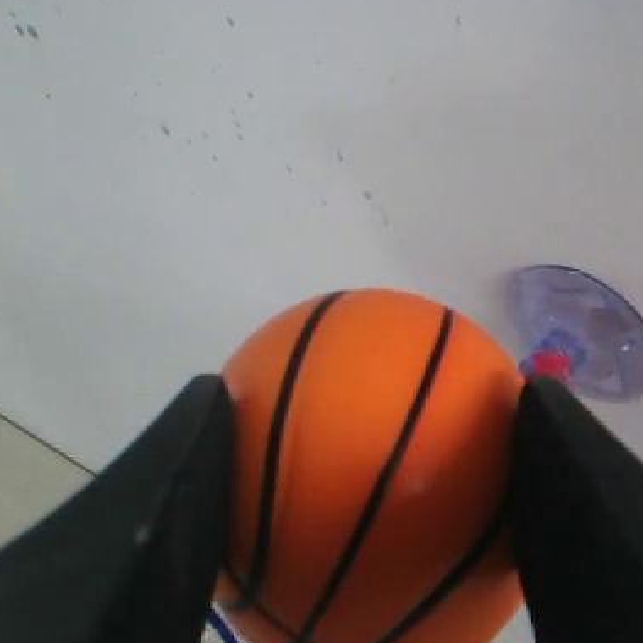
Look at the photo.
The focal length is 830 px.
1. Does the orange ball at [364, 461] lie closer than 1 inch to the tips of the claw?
Yes.
